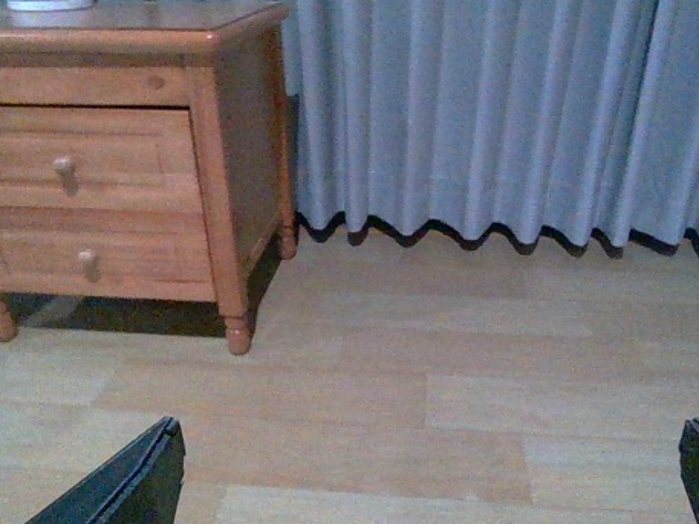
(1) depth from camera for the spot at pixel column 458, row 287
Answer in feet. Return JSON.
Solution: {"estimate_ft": 4.0}
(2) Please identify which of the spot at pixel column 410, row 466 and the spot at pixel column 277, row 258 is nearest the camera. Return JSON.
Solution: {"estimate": "spot at pixel column 410, row 466"}
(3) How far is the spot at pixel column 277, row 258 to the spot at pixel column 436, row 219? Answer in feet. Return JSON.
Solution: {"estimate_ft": 1.3}
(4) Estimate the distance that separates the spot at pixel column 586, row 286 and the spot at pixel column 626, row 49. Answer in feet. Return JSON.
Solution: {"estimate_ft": 1.5}
